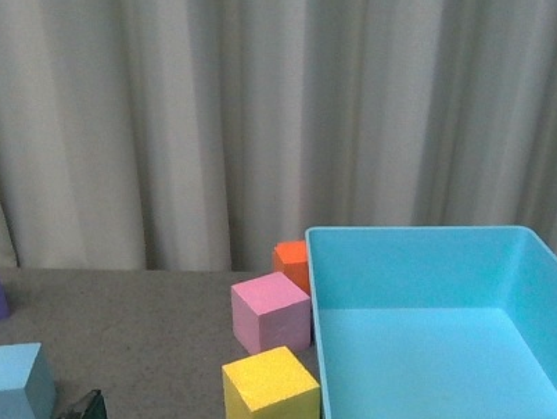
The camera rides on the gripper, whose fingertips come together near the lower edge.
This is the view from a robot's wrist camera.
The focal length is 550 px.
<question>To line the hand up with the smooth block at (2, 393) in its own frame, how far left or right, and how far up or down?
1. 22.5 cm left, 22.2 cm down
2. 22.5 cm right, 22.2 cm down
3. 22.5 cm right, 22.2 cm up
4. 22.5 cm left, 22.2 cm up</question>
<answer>1. 22.5 cm left, 22.2 cm down</answer>
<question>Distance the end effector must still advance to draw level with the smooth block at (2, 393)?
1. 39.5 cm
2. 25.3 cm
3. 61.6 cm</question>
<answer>2. 25.3 cm</answer>
